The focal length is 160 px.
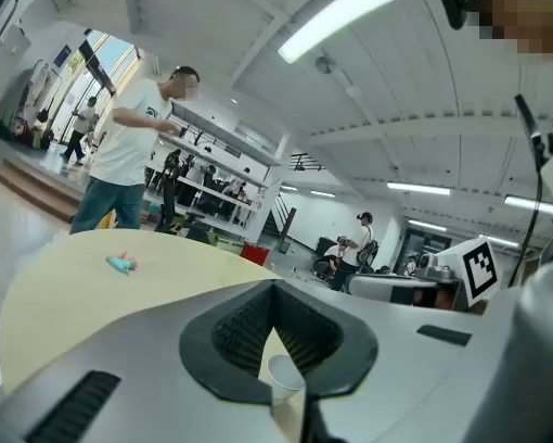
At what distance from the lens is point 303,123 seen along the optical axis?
9.164 feet

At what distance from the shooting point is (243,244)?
2.31 metres

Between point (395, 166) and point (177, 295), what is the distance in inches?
151.14

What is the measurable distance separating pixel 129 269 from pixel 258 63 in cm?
266.1

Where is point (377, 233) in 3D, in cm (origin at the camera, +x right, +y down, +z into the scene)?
(294.2, 41.4, 437.9)

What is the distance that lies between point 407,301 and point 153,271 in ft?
1.95

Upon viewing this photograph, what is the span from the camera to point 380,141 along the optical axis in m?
2.35

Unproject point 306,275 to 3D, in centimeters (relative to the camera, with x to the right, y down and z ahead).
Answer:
(71.7, 129.9, 386.9)

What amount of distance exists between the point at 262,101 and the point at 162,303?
314.7 centimetres

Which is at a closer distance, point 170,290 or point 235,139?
point 170,290

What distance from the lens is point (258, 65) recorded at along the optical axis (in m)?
1.69

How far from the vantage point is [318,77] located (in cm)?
160.6

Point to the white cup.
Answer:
(285, 371)

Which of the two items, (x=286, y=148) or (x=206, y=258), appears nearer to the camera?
(x=206, y=258)

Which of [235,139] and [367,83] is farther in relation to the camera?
[235,139]

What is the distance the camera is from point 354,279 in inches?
7.07

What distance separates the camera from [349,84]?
4.330ft

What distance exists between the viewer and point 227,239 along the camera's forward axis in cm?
239.7
